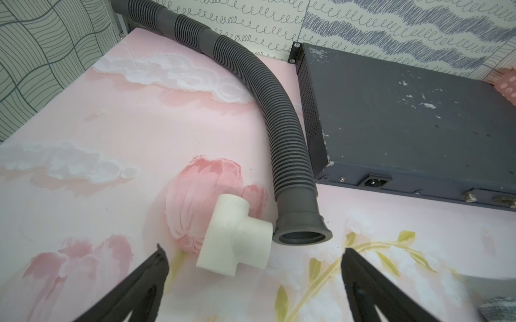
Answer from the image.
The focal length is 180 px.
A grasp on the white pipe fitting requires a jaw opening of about 5.8 centimetres.
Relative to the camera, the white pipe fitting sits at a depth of 15.7 centimetres.
